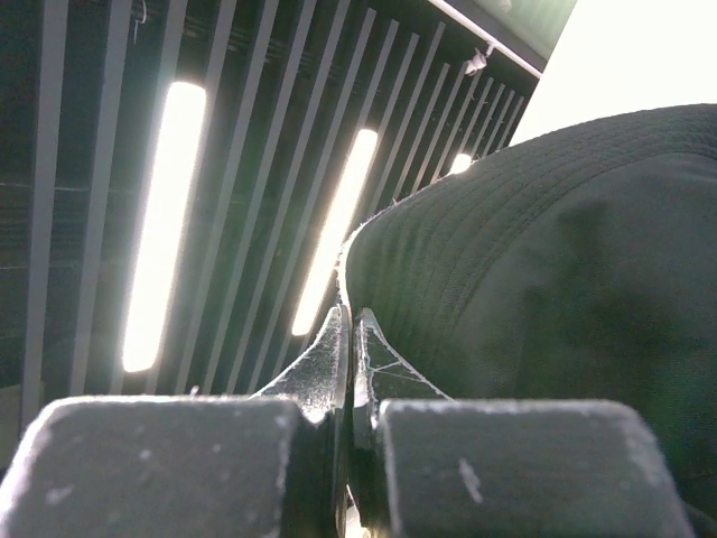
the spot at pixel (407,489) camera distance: 3.1 cm
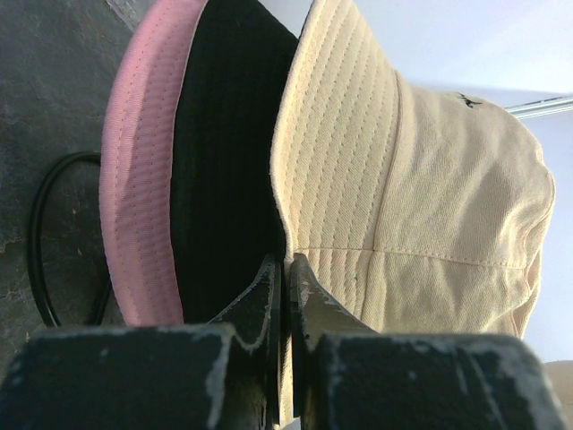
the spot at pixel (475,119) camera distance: 19.8 cm
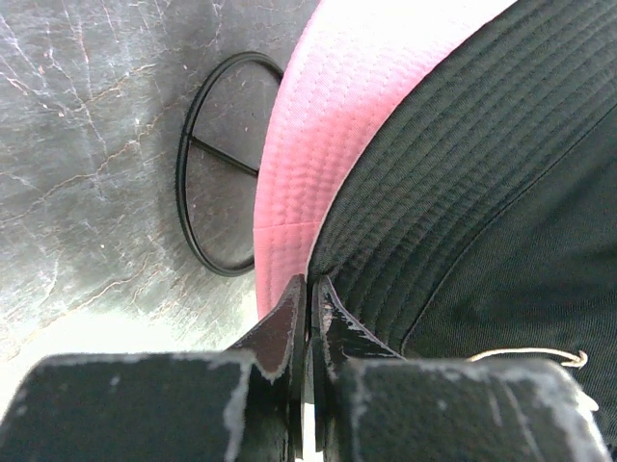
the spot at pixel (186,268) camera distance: 21.0 cm
